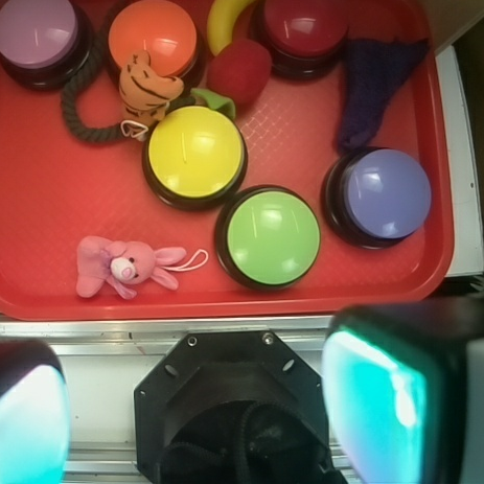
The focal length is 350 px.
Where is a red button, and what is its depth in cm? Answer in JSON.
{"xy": [304, 21], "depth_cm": 26.9}
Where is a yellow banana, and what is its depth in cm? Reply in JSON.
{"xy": [230, 14], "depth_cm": 28.0}
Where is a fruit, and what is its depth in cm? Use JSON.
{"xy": [242, 72], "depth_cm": 25.8}
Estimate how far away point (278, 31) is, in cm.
27.1
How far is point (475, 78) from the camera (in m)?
0.303
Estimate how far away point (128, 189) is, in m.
0.293
